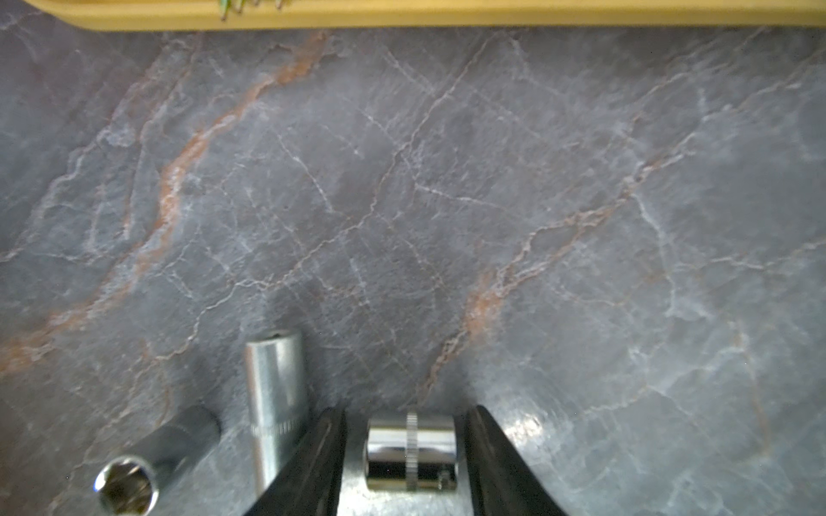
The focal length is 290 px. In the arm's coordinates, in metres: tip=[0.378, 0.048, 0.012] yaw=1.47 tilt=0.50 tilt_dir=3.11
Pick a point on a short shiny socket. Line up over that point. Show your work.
Short shiny socket: pixel (411, 450)
Where the gripper would land: (406, 421)
Gap right in the image ≈ 0.002 m
Gap up in the image ≈ -0.002 m
Image right, in the arm's axes = (cos(yaw), sin(yaw)) = (cos(1.47), sin(1.47)) = (0.101, 0.995)
Image up, in the arm's axes = (-sin(yaw), cos(yaw)) = (-0.995, 0.101)
Move = gap right × image right + gap up × image up = 0.002 × (0.101, 0.995) + (-0.002) × (-0.995, 0.101) = (0.002, 0.002) m
New position = tip + move = (0.378, 0.048) + (0.002, 0.002) = (0.380, 0.050) m
Length of the move = √(0.002² + 0.002²) = 0.003 m
Lined up before moving (within 0.02 m)? 0.003 < 0.02, so yes
